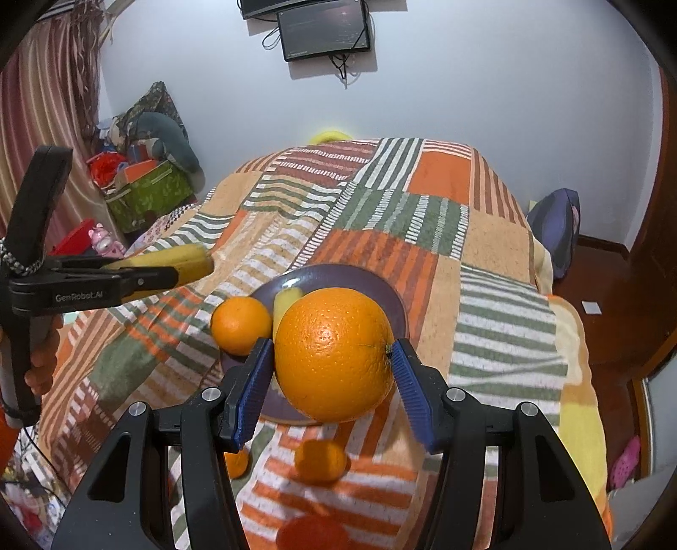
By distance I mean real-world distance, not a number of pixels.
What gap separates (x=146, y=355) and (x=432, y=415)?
34.1 centimetres

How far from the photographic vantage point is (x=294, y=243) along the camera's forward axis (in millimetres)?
373

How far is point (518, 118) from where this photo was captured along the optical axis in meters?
0.815

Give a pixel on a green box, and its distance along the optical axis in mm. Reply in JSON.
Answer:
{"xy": [148, 194], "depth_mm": 1162}

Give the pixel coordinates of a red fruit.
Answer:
(313,535)

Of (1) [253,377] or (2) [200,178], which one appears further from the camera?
(2) [200,178]

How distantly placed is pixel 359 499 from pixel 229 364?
17.5cm

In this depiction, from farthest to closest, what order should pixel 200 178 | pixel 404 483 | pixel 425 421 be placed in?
pixel 200 178, pixel 404 483, pixel 425 421

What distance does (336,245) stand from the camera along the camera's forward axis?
0.362 meters

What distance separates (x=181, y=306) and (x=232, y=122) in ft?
4.243

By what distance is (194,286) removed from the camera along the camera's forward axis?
0.351 m

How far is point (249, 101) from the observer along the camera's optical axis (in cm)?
108.8

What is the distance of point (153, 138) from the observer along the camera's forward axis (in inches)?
43.59

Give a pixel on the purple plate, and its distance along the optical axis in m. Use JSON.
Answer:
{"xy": [381, 292], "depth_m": 0.270}

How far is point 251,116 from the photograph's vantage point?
1.148 m

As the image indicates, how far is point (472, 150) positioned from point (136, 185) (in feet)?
5.024

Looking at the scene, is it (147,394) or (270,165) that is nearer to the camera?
(147,394)

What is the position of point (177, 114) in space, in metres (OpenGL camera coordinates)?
(-0.938, 1.014, -1.156)

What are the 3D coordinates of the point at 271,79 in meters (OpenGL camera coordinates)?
(-0.294, 0.995, -0.988)

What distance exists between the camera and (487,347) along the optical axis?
217 mm
